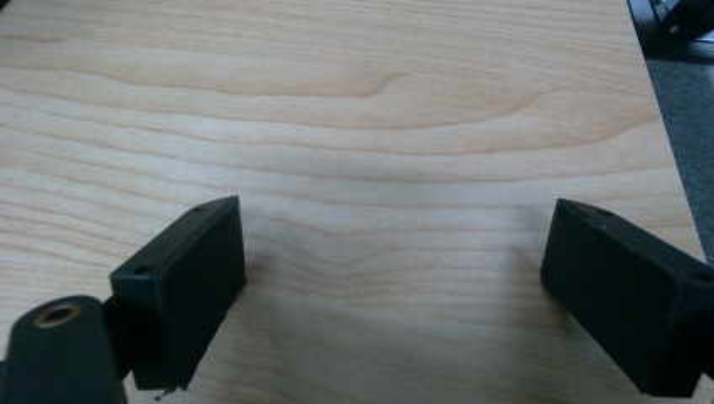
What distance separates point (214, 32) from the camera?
14.7 cm.
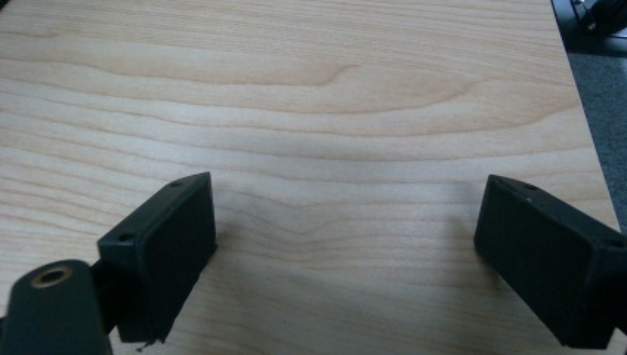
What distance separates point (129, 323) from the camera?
6.2 cm.
